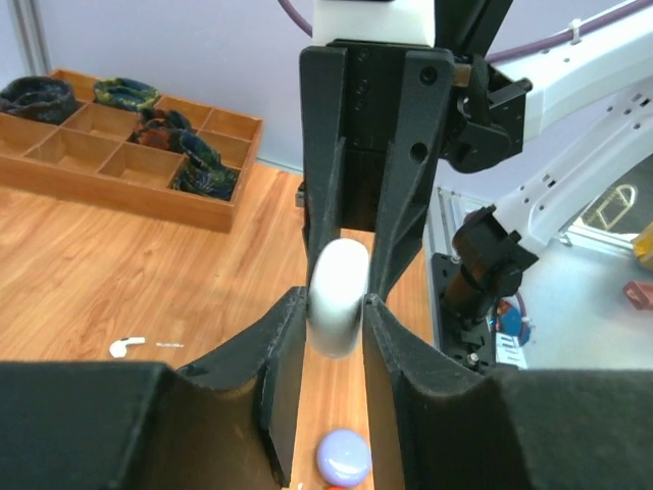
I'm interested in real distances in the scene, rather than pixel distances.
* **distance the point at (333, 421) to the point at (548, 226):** 304 mm
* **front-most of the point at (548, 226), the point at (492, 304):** the point at (548, 226)
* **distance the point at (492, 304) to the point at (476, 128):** 292 mm
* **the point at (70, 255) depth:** 454 mm
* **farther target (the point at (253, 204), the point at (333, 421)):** the point at (253, 204)
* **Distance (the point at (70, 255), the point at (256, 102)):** 414 mm
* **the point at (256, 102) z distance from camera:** 720 mm
